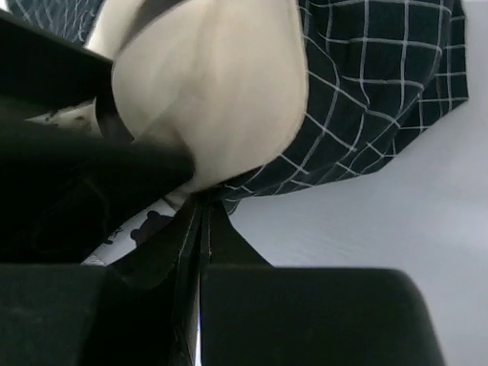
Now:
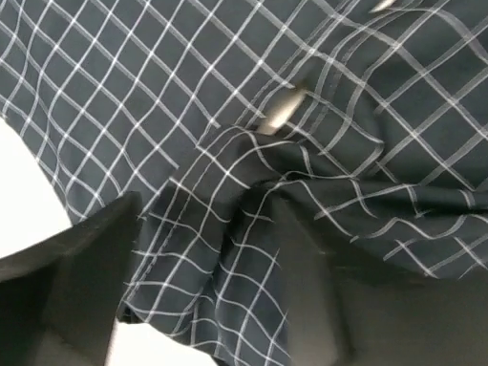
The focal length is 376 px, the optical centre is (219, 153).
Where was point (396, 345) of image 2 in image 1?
on the gripper
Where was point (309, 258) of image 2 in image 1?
on the gripper
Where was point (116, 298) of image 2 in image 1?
on the gripper
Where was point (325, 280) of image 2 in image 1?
on the gripper
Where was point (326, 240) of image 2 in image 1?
on the gripper
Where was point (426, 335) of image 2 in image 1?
on the gripper
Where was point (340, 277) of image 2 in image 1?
on the gripper
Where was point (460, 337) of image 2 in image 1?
on the gripper
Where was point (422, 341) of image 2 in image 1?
on the gripper
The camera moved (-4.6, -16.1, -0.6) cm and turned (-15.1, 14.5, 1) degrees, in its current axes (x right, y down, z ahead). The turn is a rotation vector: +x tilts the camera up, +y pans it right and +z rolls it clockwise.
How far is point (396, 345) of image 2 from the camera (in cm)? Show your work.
Match in image 1: it moves with the camera, so can't triangulate
Depth by eye ~ 5.0 cm
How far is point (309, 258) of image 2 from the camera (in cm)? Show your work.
Match in image 1: it moves with the camera, so can't triangulate
Depth by eye ~ 8.5 cm
